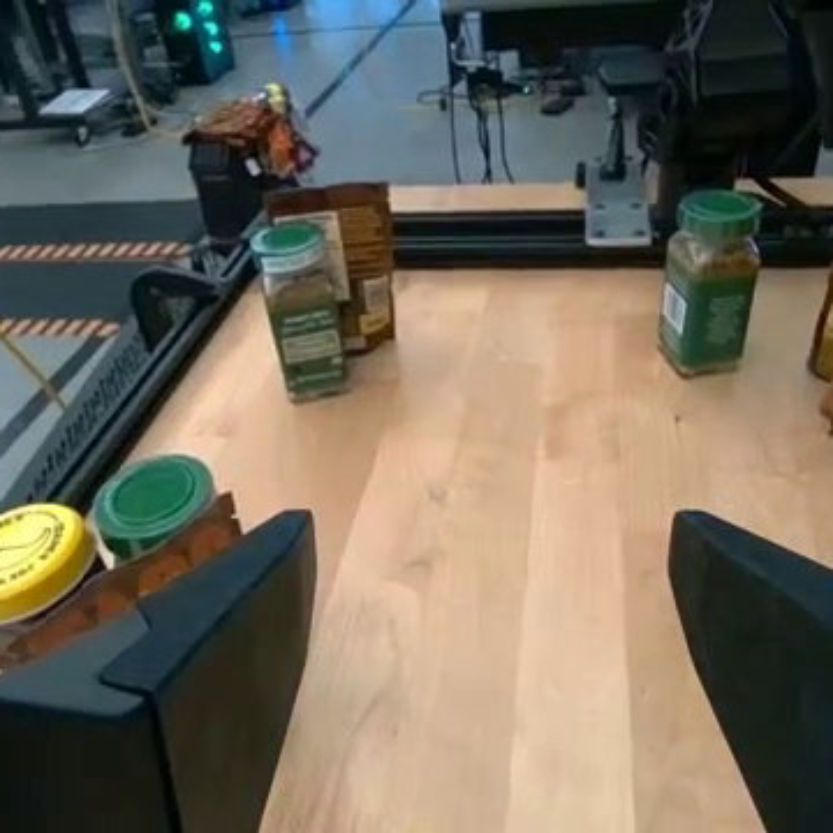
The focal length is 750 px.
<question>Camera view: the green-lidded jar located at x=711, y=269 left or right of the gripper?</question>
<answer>I'm going with right.</answer>
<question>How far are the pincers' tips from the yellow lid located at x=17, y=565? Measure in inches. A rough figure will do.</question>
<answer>Estimated at 8 in.</answer>
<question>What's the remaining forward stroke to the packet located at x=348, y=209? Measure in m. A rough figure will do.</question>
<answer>Looks like 0.39 m.</answer>
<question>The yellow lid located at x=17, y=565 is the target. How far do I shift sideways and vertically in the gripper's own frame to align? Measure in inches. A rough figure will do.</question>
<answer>It's 6 in to the left and 3 in down.</answer>
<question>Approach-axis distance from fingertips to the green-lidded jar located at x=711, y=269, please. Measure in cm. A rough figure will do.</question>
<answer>Close to 34 cm.</answer>
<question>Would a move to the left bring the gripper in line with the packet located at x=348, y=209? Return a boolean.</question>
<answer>true</answer>
